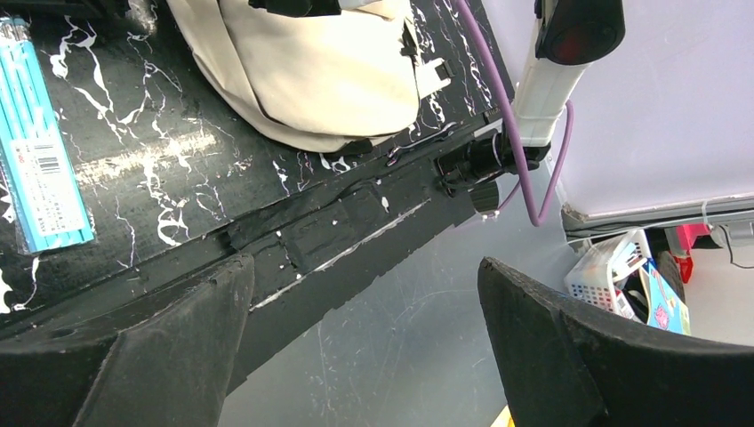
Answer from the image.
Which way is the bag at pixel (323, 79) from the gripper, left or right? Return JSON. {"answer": "left"}
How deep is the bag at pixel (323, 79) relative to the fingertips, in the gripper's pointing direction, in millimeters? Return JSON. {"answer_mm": 317}
